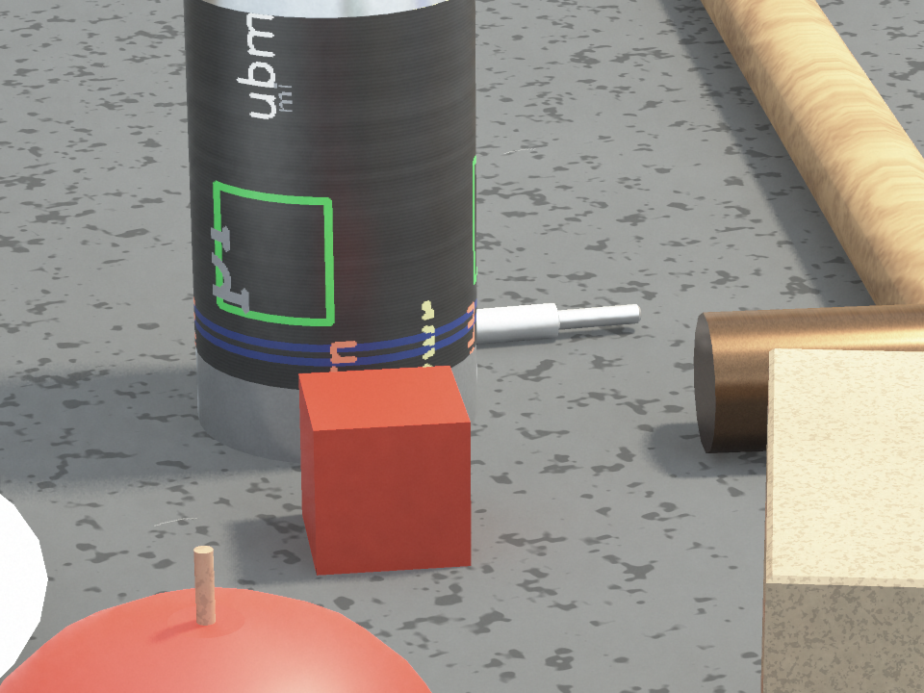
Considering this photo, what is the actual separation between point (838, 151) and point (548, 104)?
12.6cm

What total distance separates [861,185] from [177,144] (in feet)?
0.607

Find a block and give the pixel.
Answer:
(385, 470)

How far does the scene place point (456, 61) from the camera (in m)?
0.682

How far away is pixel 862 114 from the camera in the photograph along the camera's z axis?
0.816 meters

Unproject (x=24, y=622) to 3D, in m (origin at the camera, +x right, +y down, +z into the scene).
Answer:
(-0.070, 0.044, 0.591)

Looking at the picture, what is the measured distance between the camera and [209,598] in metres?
0.475

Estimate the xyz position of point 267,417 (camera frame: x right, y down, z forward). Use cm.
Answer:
(-3.7, 1.3, 69.5)

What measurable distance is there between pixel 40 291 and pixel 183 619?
1.039 feet

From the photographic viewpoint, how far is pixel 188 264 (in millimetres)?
802

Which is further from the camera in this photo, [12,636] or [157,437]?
[157,437]

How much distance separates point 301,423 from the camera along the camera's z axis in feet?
2.176

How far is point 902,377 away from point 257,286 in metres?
0.176

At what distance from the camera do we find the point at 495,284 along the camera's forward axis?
0.789m

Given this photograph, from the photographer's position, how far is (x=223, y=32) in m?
0.673

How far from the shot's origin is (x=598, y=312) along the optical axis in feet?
2.485

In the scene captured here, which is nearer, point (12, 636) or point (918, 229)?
point (12, 636)

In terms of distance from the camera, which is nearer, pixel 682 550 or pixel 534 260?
pixel 682 550
